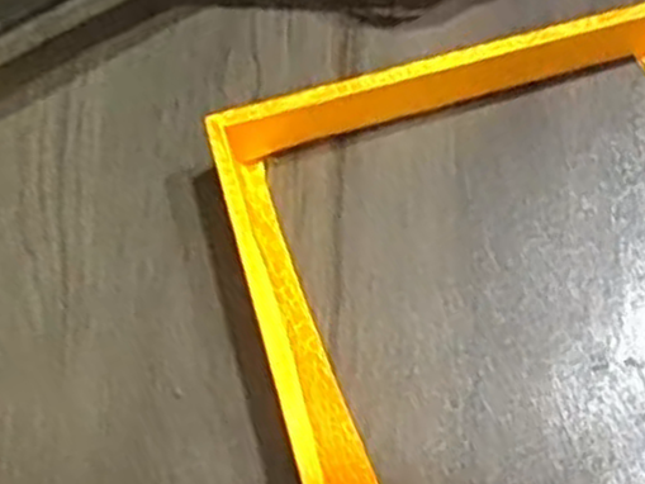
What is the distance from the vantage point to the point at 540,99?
1.118 ft

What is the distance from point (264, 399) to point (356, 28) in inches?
5.78

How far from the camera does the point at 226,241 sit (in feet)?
1.090

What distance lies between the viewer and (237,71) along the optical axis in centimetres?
36.0

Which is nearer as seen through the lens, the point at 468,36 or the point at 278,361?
the point at 278,361

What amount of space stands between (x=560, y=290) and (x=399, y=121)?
8.4 centimetres

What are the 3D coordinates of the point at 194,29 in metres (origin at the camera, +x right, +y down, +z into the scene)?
(-0.048, -0.079, 0.370)

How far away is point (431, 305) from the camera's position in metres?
0.315

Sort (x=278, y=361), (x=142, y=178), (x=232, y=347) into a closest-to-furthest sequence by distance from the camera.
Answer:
1. (x=278, y=361)
2. (x=232, y=347)
3. (x=142, y=178)

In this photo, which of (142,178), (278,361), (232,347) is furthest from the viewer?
(142,178)

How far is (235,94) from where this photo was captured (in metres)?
0.358

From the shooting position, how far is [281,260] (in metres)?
0.324

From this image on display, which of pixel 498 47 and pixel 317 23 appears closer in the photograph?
pixel 498 47

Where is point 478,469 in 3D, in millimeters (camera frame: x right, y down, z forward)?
(49, 71, 291)

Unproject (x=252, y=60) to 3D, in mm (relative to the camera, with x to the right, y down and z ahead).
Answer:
(-25, -67, 362)

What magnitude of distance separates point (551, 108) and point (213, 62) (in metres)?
0.126

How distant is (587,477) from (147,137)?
194mm

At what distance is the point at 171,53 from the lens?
36.7 centimetres

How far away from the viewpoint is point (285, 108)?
12.64 inches

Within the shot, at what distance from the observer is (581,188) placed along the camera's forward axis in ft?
1.073

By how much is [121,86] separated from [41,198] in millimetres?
51

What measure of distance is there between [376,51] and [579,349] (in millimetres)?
137
